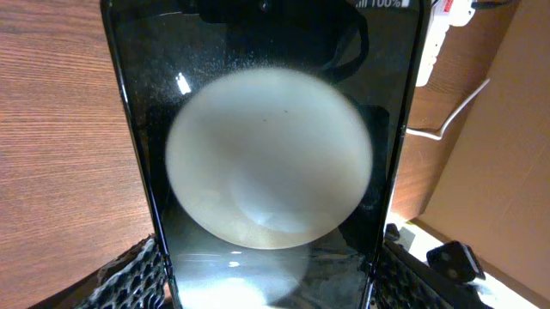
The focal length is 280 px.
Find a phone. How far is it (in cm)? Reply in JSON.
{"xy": [184, 42], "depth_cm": 6.9}
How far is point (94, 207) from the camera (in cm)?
26.6
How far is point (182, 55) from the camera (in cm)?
6.9
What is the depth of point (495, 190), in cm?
73.4
